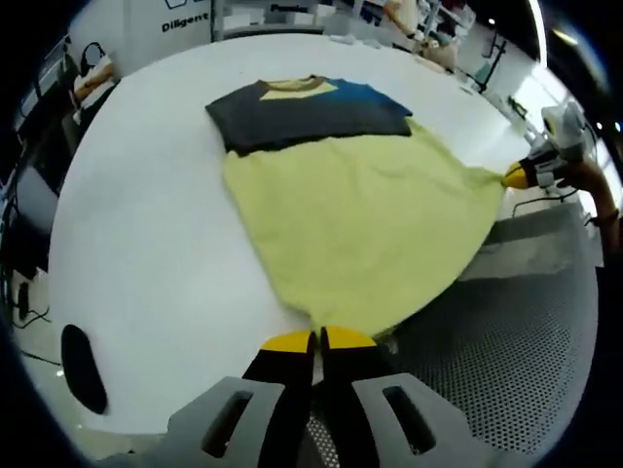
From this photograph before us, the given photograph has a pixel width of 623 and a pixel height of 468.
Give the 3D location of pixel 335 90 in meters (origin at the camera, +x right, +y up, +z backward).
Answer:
(0.037, 0.276, -0.329)

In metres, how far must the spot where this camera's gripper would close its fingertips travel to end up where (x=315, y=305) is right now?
0.027

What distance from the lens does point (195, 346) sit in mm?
127

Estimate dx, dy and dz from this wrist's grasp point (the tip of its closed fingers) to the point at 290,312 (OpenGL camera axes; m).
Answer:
(-0.017, -0.012, -0.030)

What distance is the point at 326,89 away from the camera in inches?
12.88

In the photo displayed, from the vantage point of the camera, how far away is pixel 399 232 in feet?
0.659

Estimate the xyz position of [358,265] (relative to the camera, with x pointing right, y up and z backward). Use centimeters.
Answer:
(3.7, -2.8, -17.7)

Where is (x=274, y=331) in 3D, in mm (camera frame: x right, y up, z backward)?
(-32, -76, -145)

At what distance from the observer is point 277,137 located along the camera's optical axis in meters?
0.230

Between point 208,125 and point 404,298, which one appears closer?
point 404,298

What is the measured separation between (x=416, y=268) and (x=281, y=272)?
0.407 feet

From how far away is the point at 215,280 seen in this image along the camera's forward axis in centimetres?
15.5

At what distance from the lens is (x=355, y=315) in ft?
0.483

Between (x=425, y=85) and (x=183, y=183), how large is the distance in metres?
0.810

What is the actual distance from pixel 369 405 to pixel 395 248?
16.2cm

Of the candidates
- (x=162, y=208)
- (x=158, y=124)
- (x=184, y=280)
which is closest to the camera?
(x=184, y=280)

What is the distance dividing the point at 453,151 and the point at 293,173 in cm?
31.9

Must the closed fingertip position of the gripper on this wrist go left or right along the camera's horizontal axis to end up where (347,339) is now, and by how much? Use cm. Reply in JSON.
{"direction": "right", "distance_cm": 1.8}

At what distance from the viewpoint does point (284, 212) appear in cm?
19.3

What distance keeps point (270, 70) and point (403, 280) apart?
495mm

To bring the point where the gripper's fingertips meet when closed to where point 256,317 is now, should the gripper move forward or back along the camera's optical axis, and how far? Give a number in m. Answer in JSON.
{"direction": "forward", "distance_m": 0.024}

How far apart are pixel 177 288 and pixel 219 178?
0.396ft

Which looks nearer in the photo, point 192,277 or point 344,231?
point 192,277

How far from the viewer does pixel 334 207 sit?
8.00 inches

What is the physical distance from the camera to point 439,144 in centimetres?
30.5

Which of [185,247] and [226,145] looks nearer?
[185,247]

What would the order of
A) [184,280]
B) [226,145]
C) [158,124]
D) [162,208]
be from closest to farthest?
[184,280], [162,208], [226,145], [158,124]
